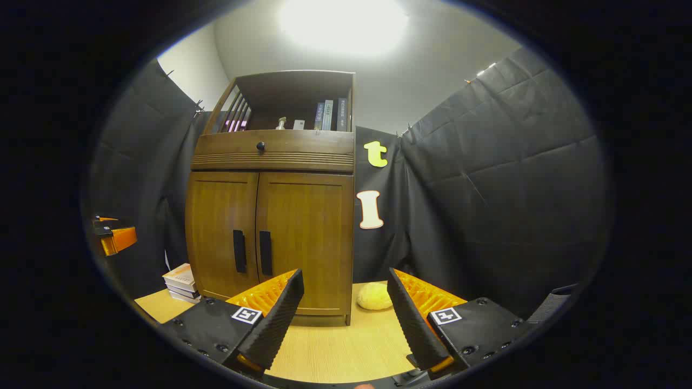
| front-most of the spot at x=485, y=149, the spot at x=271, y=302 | The spot at x=271, y=302. |
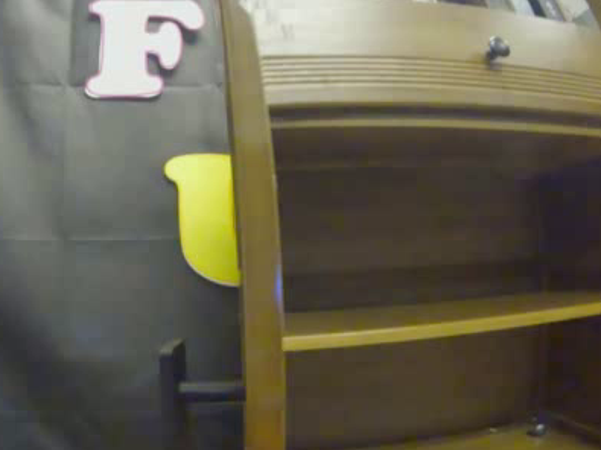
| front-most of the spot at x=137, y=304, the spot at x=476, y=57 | The spot at x=476, y=57. |
